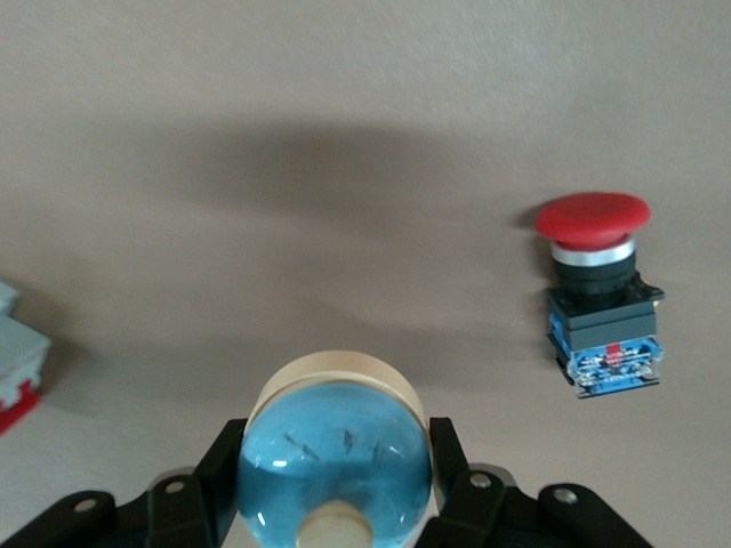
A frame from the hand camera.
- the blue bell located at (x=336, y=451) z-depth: 0.116 meters
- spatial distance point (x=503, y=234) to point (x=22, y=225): 0.213 meters
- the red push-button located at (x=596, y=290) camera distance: 0.162 meters
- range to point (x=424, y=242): 0.187 meters
